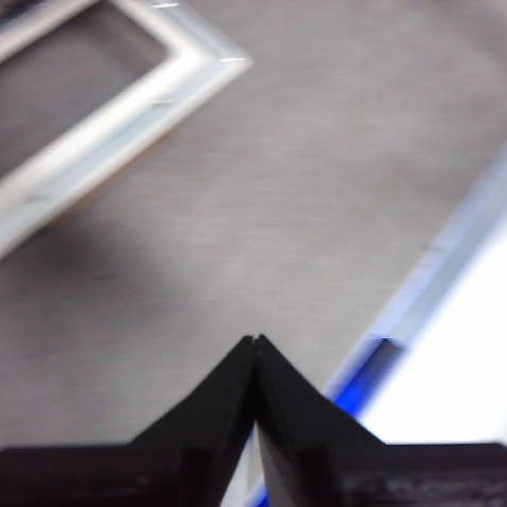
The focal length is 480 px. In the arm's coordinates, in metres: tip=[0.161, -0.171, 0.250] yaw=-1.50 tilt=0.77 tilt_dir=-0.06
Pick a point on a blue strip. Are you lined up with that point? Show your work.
Blue strip: pixel (362, 370)
Going straight down, the gripper lands at: (214, 427)
Gap right in the image ~ 0.112 m
Gap up in the image ~ 0.042 m
Image right, in the arm's axes = (cos(yaw), sin(yaw)) = (cos(-1.50), sin(-1.50)) = (0.071, -0.997)
Image up, in the arm's axes = (-sin(yaw), cos(yaw)) = (0.997, 0.071)
Move = gap right * image right + gap up * image up = 0.112 * (0.071, -0.997) + 0.042 * (0.997, 0.071) = (0.050, -0.109) m
Target = tip + move = (0.161, -0.171) + (0.050, -0.109) = (0.211, -0.280) m
Distance to move = sqrt(0.050**2 + (-0.109)**2) = 0.120 m
Lined up (within 0.02 m)? 0.120 >= 0.02, so no
